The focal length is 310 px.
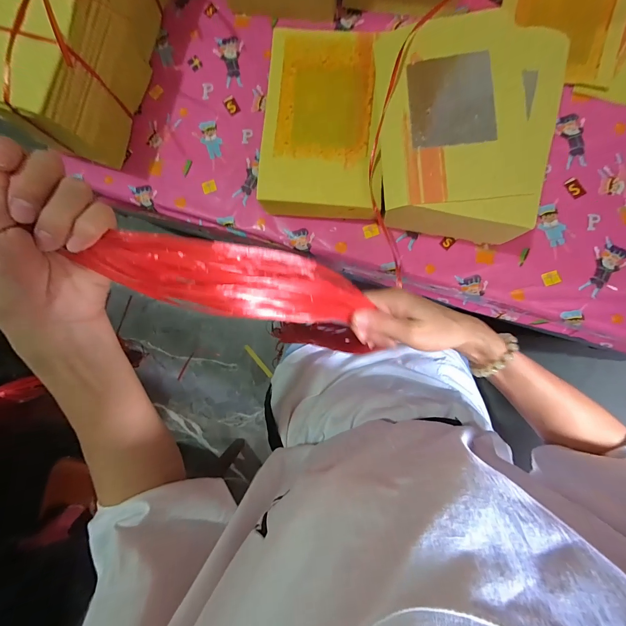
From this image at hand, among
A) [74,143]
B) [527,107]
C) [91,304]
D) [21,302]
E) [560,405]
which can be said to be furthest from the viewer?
[74,143]

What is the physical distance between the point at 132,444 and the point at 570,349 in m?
0.76

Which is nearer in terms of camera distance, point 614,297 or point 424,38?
point 424,38

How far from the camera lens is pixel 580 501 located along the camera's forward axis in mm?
259

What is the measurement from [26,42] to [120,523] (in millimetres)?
499

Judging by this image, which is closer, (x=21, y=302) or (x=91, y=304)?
(x=21, y=302)

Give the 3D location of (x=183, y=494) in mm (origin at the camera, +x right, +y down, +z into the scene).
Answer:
(-124, 174, 295)

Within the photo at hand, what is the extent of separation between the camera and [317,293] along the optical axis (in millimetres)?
265

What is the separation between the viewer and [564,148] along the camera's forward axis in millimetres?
413

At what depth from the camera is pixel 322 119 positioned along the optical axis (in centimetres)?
40.3

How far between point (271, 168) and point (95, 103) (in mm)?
233

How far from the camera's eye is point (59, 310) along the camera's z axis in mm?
190

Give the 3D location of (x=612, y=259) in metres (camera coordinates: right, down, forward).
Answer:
(0.395, -0.071, 0.405)

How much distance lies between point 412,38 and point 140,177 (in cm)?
40.6

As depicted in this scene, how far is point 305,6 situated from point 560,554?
0.66m

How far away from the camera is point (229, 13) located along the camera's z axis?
0.46 meters

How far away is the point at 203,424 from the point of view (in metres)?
1.20

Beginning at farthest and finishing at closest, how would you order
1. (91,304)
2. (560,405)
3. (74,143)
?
1. (74,143)
2. (560,405)
3. (91,304)

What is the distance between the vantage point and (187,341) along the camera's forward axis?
1.21 meters

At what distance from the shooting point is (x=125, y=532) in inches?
9.82

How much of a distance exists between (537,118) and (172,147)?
474mm

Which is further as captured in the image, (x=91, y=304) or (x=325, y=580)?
(x=91, y=304)

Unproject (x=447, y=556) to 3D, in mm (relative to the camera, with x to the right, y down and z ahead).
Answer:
(74, 135, 170)
